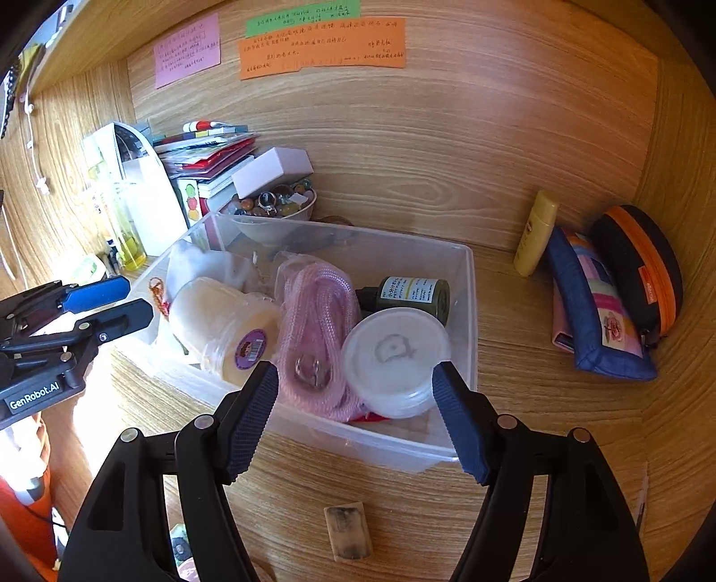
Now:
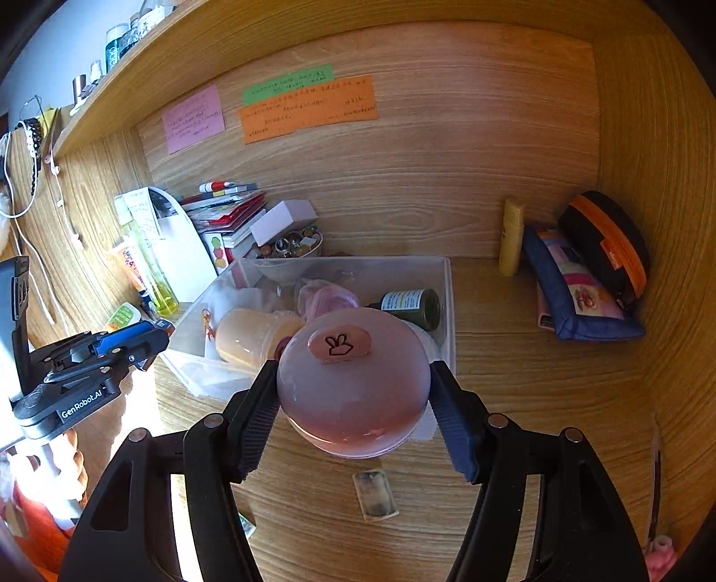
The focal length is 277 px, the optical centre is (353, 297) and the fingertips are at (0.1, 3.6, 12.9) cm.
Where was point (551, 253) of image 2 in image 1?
[582, 265]
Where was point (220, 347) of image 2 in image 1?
[175, 324]
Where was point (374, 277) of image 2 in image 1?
[372, 252]
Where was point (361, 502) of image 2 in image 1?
[332, 541]
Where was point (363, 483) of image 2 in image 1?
[336, 519]
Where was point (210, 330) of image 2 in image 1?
[162, 302]
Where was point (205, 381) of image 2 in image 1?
[158, 361]
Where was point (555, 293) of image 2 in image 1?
[583, 315]
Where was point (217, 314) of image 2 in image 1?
[176, 282]
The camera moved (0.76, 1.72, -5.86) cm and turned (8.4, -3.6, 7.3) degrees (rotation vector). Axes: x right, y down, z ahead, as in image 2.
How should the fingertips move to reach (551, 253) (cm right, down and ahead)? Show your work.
In image 1: (582, 265)
Lens distortion: too large to triangulate
Depth ≈ 25.0 cm
Right of the camera ≈ 22.3 cm
Down from the camera ≈ -5.0 cm
From the fingertips = (right, down, depth) - fingertips = (22.3, -5.0, 25.0) - (0.1, 3.6, 12.9) = (22.2, -8.6, 12.1) cm
Between the fingers? no
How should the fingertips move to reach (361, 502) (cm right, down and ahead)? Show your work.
In image 1: (332, 541)
Lens distortion: too large to triangulate
Depth ≈ 15.1 cm
Right of the camera ≈ 0.5 cm
Down from the camera ≈ 14.0 cm
From the fingertips = (right, down, depth) - fingertips = (0.5, 14.0, 15.1) - (0.1, 3.6, 12.9) = (0.4, 10.4, 2.2) cm
Between the fingers? no
